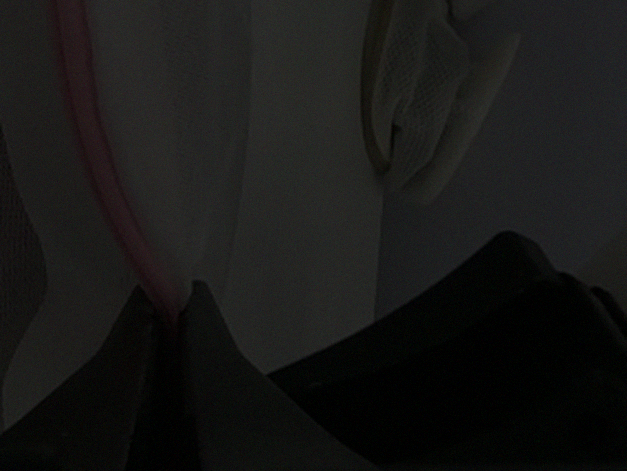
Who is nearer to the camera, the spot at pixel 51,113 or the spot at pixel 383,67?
the spot at pixel 51,113
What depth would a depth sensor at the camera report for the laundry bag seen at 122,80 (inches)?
5.2 inches
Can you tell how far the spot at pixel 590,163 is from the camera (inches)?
31.2 inches
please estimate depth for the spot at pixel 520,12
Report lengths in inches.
31.5 inches
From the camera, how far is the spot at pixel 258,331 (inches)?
19.3 inches
